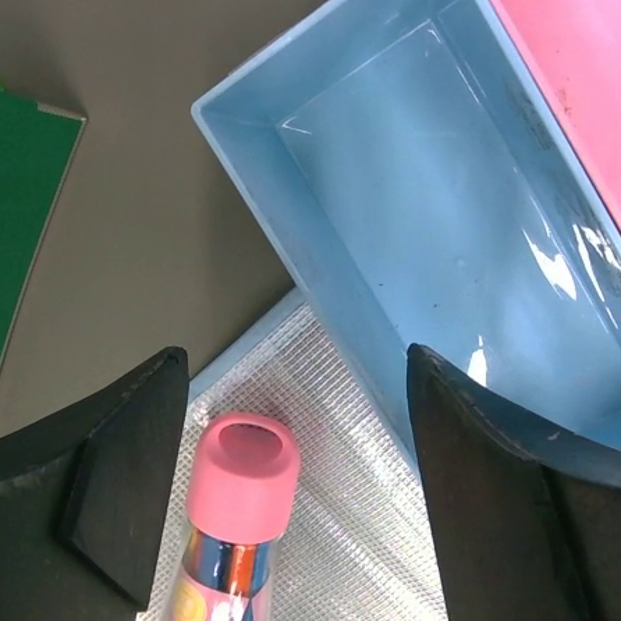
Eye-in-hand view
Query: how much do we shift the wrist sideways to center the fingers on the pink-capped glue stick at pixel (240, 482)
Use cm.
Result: Left by 1.9 centimetres.
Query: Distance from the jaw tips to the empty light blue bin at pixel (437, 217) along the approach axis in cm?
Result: ~7.1 centimetres.
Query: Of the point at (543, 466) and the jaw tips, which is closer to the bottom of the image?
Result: The point at (543, 466).
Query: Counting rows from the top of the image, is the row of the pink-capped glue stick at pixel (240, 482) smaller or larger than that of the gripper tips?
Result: Larger.
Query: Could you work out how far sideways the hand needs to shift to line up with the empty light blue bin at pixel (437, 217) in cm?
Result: Right by 5.3 centimetres.
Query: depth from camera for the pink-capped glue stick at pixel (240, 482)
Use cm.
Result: ~19.7 centimetres.
